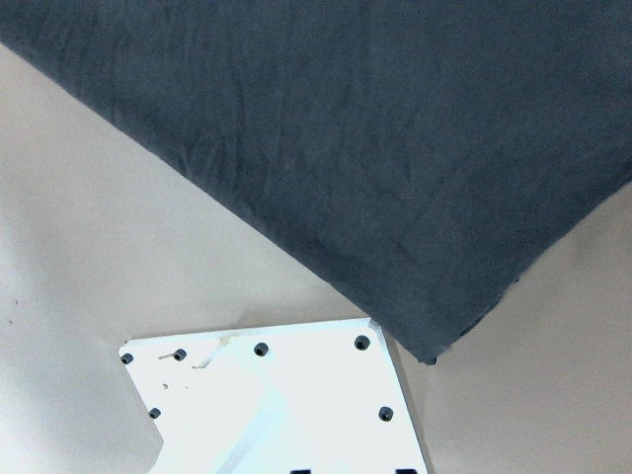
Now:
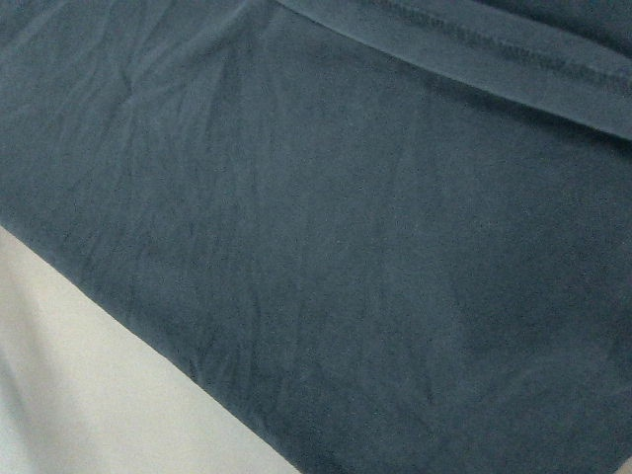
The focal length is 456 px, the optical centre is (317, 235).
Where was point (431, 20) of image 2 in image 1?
out of view
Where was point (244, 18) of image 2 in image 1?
out of view
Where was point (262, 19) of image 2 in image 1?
out of view
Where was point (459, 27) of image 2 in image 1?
out of view
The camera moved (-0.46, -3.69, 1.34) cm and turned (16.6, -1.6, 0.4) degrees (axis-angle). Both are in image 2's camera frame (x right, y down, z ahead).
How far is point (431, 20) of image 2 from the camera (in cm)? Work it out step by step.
In image 1: out of view, so can't triangulate
Estimated depth ≈ 22.2 cm
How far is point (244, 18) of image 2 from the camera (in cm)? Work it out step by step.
In image 1: out of view, so can't triangulate
Estimated depth ≈ 25.5 cm
